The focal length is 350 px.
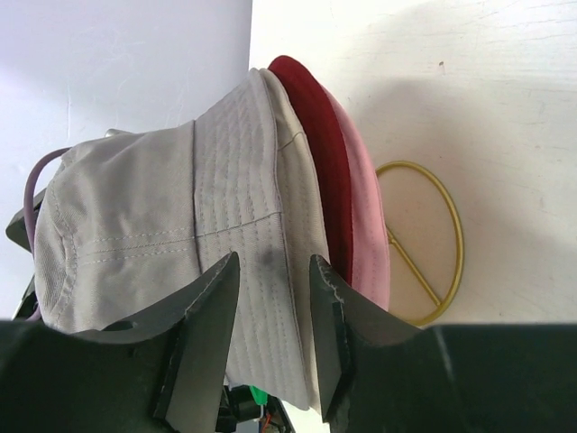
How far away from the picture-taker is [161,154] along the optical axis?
20.5cm

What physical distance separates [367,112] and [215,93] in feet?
1.54

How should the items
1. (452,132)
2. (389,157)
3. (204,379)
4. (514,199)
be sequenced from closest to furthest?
1. (204,379)
2. (514,199)
3. (452,132)
4. (389,157)

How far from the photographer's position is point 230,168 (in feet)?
0.59

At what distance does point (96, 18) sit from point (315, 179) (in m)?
0.65

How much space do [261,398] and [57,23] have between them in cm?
74.3

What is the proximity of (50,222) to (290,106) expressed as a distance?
14.7cm

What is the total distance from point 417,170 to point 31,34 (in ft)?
2.19

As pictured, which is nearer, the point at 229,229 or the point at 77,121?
the point at 229,229

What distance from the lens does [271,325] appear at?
0.17 metres

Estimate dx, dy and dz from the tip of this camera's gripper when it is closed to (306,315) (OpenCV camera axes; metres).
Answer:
(0.014, 0.027, 0.016)

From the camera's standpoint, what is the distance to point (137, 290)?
0.18 meters

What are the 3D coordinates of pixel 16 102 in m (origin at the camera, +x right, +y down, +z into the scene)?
(-0.476, -0.209, 0.611)

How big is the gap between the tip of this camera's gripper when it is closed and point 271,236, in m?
0.01

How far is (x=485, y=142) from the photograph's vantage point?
23.0 centimetres

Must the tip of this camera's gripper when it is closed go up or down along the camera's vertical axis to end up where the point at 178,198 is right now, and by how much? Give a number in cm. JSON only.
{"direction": "up", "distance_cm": 2.9}

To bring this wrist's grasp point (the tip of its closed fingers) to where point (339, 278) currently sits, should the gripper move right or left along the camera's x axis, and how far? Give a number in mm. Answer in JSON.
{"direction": "right", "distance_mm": 22}

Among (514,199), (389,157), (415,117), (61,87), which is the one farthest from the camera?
(61,87)

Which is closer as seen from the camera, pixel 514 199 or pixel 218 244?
pixel 218 244

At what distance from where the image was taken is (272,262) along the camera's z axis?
0.16 metres

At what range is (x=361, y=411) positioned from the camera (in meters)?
0.06

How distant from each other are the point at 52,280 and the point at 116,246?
45 mm

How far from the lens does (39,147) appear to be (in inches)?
25.53

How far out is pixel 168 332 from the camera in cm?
6.8

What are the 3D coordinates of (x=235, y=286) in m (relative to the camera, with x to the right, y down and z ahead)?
(-0.021, 0.025, 0.138)

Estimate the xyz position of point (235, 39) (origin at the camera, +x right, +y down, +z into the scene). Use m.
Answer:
(-0.106, -0.364, 0.699)

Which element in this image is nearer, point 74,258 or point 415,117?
point 74,258
